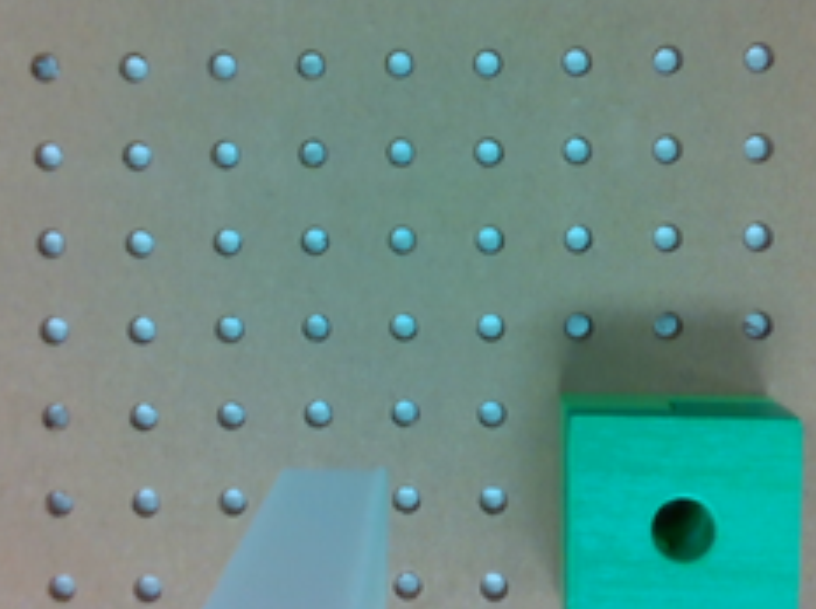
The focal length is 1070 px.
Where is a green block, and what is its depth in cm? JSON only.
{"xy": [681, 484], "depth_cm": 27.8}
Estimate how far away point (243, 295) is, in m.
0.310
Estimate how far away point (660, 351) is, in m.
0.308
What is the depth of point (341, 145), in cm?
30.7
